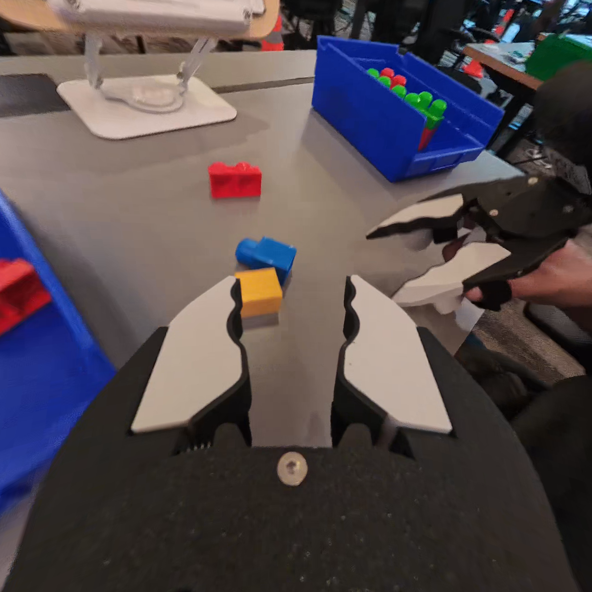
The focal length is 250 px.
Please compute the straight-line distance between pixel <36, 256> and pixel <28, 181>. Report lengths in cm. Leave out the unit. 25.0
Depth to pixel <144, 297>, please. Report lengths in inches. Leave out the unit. 9.1
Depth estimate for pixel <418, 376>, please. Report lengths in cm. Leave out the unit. 7.2
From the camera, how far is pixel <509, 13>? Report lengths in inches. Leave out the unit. 140.1
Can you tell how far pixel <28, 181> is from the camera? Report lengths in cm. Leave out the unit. 27.4
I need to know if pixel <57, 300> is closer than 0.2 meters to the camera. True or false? True
